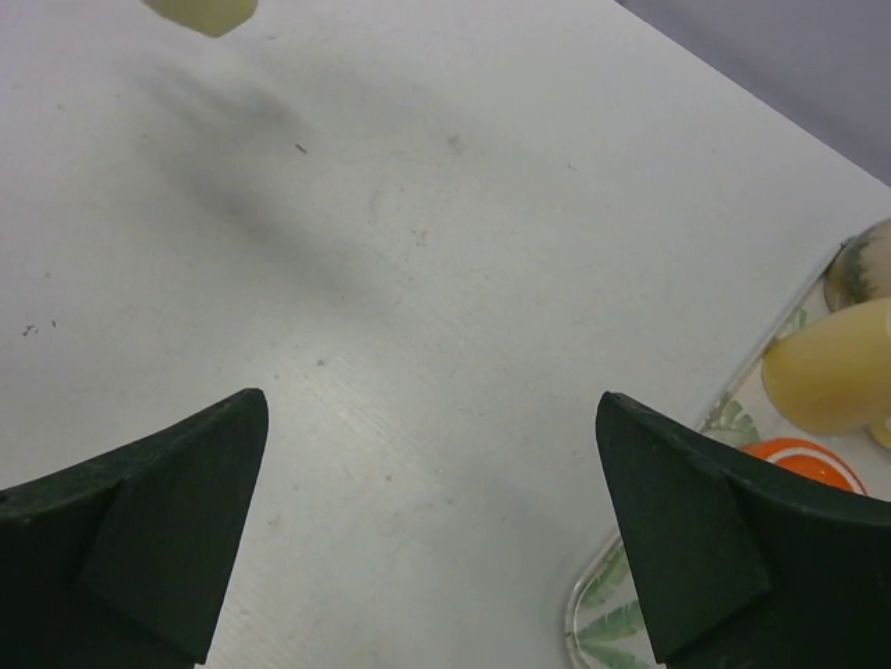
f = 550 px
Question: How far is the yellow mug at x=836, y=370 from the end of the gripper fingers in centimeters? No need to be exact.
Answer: 34 cm

